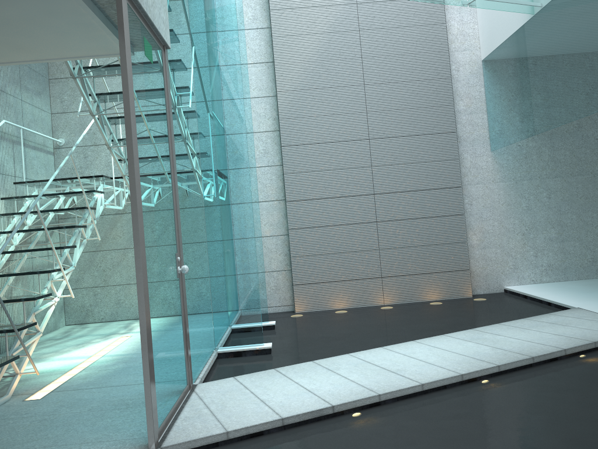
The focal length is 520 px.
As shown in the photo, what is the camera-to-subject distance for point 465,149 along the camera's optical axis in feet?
19.8

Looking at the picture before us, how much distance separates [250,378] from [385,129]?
352cm

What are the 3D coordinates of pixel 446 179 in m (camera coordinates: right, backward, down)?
(1.66, -5.83, -0.31)

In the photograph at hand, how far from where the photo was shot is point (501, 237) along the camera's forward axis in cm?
600

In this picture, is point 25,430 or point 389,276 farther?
point 389,276

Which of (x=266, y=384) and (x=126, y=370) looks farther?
(x=126, y=370)

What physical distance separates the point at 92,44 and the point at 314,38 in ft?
11.2

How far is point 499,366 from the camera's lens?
9.82 feet

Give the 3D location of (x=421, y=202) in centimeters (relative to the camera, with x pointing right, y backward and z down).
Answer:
(138, -582, -4)

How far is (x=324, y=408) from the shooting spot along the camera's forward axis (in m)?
2.54

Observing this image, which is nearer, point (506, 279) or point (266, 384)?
point (266, 384)

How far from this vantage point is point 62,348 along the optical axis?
15.1 ft

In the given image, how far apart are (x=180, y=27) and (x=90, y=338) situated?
305 cm

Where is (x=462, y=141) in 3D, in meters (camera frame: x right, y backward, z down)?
(1.90, -6.03, -0.76)

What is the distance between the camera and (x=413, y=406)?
263cm

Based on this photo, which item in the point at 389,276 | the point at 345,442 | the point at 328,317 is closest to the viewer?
the point at 345,442

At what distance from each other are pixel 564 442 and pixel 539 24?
3.83m

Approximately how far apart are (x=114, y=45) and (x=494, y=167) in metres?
4.57

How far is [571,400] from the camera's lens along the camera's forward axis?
253 cm

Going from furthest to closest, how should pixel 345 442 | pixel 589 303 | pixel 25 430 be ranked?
1. pixel 589 303
2. pixel 25 430
3. pixel 345 442

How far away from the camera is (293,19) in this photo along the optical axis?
5.87 metres

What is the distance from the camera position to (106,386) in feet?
10.7

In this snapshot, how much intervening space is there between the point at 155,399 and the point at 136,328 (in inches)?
125
